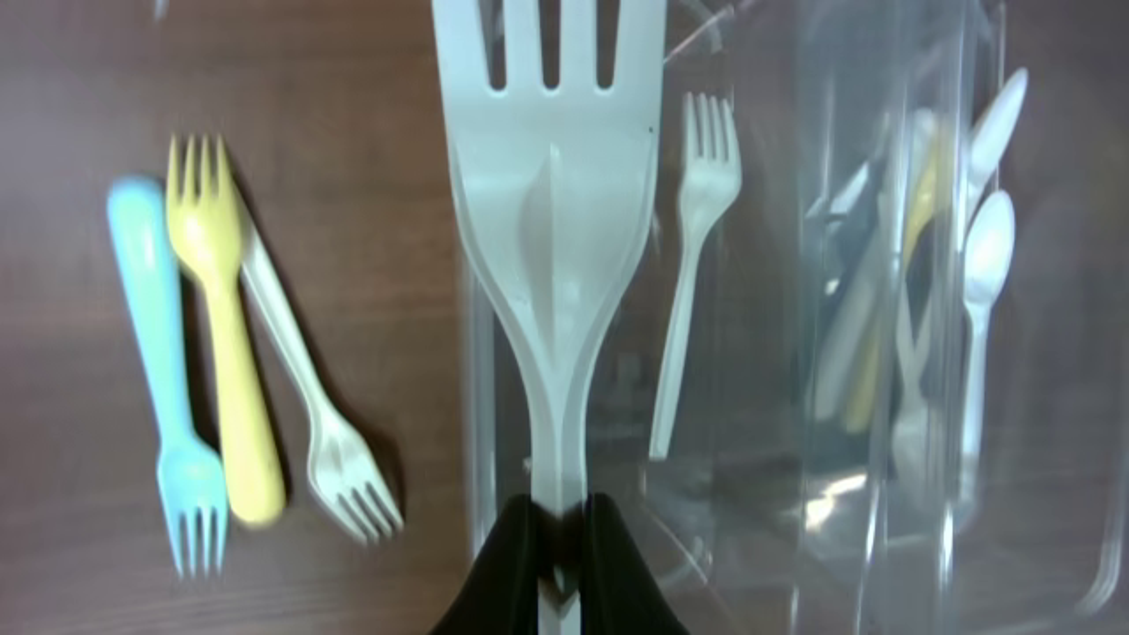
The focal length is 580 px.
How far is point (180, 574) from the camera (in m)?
0.245
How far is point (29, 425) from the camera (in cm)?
22.6
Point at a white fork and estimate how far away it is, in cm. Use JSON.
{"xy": [547, 284], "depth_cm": 9.3}
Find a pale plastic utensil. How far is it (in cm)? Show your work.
Position in the image: (189, 470)
Opposite edges: (134, 176), (207, 569)
Size in the image = √((207 - 134)² + (569 - 176)²) = 400 px
Physical size ≈ 16.7 cm
Depth = focal length · physical size / size in the image = 580 · 16.7 / 400 = 24.2 cm
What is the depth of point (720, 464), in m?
0.289
